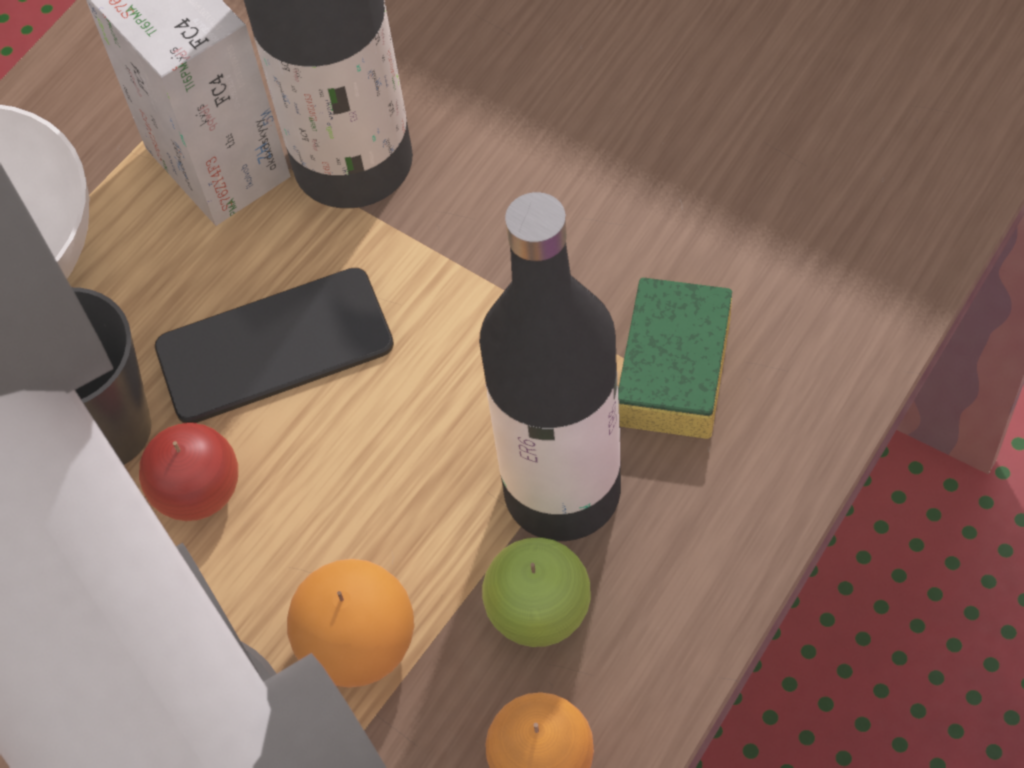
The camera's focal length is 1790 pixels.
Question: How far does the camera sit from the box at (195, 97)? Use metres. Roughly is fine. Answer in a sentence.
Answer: The box at (195, 97) has a depth from the camera of 1.2 m.

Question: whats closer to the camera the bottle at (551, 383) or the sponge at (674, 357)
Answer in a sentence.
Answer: Comparing the bottle at (551, 383) with the sponge at (674, 357), the nearer to the camera is the bottle.

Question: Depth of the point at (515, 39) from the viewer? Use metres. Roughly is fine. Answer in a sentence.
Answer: Measured from the camera, the point at (515, 39) is 1.3 m away.

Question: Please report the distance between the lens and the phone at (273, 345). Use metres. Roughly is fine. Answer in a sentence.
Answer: The phone at (273, 345) sits 1.2 m from the camera.

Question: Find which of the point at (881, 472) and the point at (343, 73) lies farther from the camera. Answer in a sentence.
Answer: As for the point at (881, 472) and the point at (343, 73), the farther away is the point at (881, 472).

